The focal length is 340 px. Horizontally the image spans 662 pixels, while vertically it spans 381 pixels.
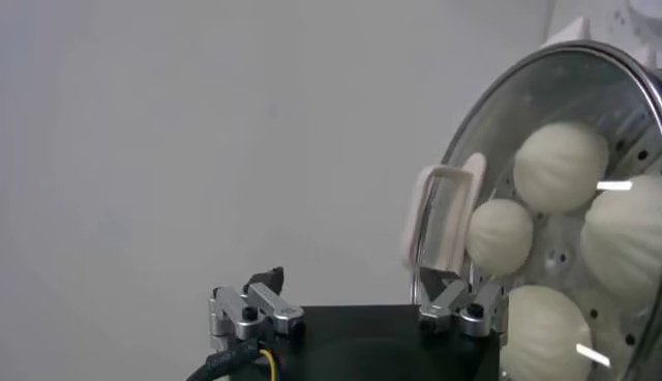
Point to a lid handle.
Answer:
[473, 191]

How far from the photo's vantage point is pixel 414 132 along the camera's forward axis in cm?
61.4

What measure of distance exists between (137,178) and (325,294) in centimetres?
36.7

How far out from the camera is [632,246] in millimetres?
195

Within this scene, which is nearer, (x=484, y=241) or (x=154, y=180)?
(x=484, y=241)

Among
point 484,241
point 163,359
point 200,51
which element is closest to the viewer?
point 484,241

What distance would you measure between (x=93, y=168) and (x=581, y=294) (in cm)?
66.1

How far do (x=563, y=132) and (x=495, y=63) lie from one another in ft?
1.398

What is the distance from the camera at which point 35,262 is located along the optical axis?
0.530m

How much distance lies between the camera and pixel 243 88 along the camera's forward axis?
589 mm

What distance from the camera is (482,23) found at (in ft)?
2.057

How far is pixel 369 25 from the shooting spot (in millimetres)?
619

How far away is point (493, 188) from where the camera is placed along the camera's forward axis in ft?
1.185

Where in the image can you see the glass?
(563, 166)

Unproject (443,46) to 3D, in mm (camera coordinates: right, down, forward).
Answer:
(205, -274, 621)

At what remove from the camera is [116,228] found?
55.0 centimetres

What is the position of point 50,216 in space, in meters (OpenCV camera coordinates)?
(-0.447, 0.033, 0.538)

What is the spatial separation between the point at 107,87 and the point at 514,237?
63.6cm

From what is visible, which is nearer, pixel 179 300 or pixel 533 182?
pixel 533 182
